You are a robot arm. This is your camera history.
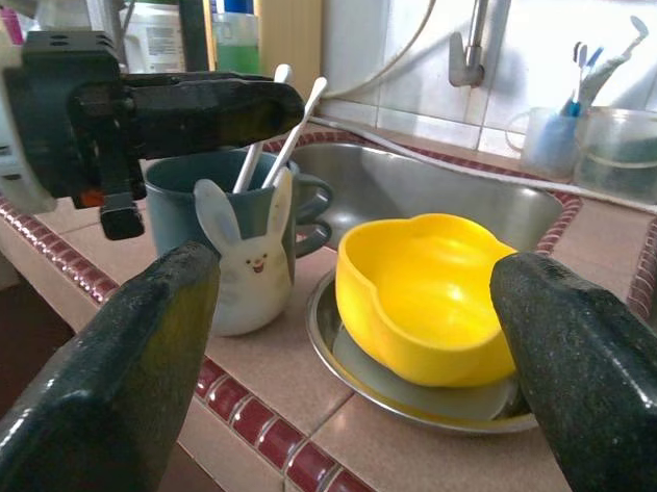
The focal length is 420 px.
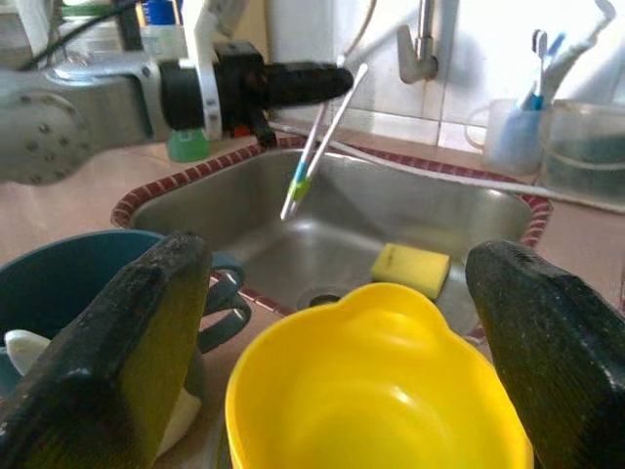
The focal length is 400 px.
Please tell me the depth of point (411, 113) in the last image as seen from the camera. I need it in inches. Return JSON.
{"value_in": 23.5}

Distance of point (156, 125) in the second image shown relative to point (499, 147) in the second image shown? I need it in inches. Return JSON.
{"value_in": 15.6}

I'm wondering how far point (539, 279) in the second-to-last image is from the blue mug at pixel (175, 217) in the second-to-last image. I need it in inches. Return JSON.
{"value_in": 6.5}

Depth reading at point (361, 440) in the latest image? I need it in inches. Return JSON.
{"value_in": 7.0}

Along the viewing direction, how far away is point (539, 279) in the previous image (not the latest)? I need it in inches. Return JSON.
{"value_in": 3.1}

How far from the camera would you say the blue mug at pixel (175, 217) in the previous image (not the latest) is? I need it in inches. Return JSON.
{"value_in": 7.8}

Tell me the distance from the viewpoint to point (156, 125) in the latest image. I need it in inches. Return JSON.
{"value_in": 10.5}

